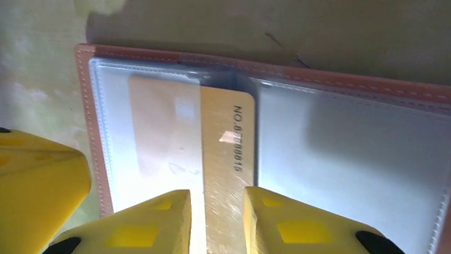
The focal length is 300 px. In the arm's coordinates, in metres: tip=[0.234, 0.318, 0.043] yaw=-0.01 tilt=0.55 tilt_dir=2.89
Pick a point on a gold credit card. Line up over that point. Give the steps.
Gold credit card: at (225, 147)
Where the gripper would land: (243, 172)
Gap right in the image: about -0.007 m
Gap up in the image: about 0.009 m
Image right, in the arm's axes = (cos(yaw), sin(yaw)) = (cos(-0.01), sin(-0.01)) = (1.000, -0.010)
Image up, in the arm's axes = (-sin(yaw), cos(yaw)) = (0.010, 1.000)
Move = gap right * image right + gap up * image up = -0.007 * (1.000, -0.010) + 0.009 * (0.010, 1.000) = (-0.007, 0.009) m
Target = tip + move = (0.234, 0.318) + (-0.007, 0.009) = (0.227, 0.327) m
Distance to move = sqrt((-0.007)^2 + 0.009^2) = 0.011 m
Already lined up (within 0.02 m)? 0.011 < 0.02, so yes
